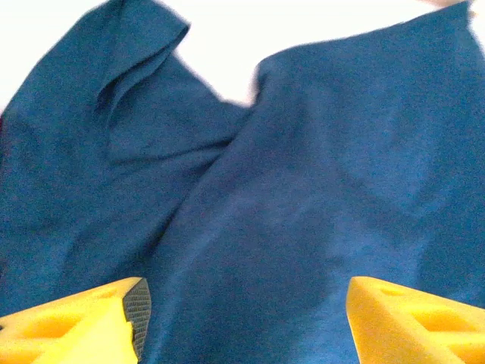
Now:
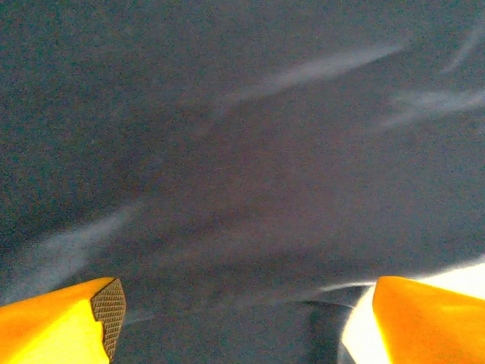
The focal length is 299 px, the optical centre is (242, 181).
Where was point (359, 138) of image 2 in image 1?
out of view
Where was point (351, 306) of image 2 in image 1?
out of view
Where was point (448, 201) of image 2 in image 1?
out of view
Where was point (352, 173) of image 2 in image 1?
out of view
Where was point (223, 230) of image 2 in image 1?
out of view
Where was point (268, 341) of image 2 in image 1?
out of view
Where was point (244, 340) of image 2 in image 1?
out of view
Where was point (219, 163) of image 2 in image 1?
out of view
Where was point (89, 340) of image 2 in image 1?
on the gripper
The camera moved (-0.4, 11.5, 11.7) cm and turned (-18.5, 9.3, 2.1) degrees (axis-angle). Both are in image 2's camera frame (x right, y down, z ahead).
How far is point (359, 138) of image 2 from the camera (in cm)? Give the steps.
Same point in image 1: out of view, so can't triangulate
Depth by eye ≈ 18.3 cm
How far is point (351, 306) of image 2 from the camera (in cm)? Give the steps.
Same point in image 1: out of view, so can't triangulate
Depth by eye ≈ 18.9 cm
